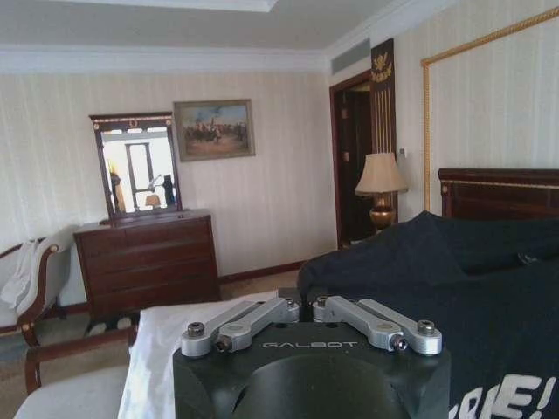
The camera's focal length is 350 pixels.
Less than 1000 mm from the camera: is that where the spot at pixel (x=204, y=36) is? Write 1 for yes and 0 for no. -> 0
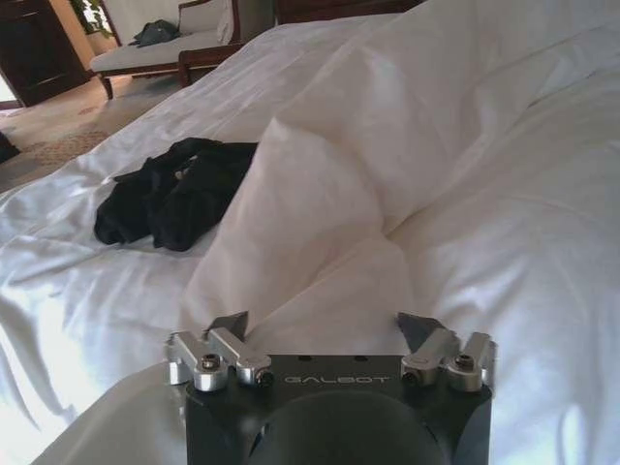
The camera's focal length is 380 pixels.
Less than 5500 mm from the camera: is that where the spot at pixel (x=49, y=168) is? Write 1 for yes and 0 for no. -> 1
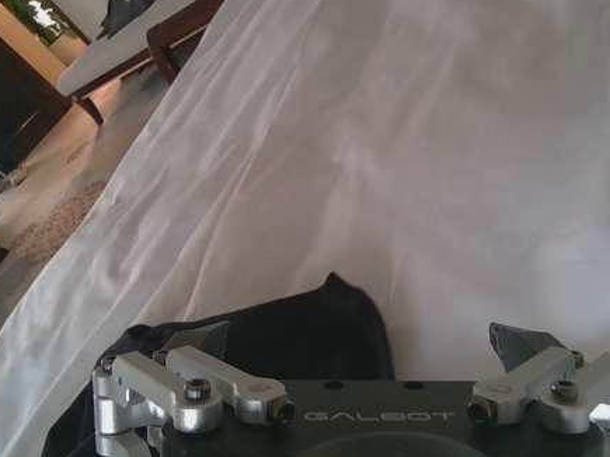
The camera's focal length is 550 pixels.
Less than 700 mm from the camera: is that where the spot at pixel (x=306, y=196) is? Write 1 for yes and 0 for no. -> 1
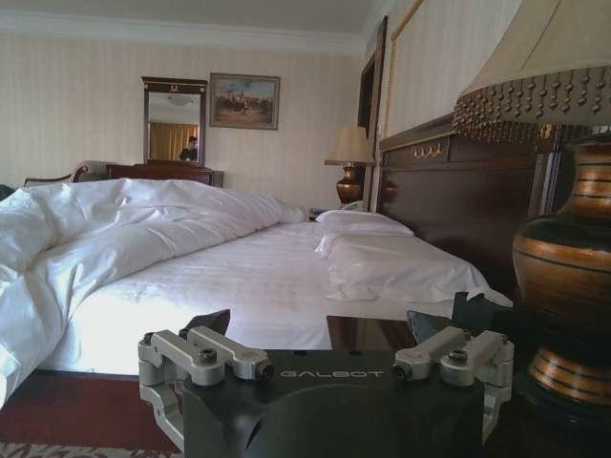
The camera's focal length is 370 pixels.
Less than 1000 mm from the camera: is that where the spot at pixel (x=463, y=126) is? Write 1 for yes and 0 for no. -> 1
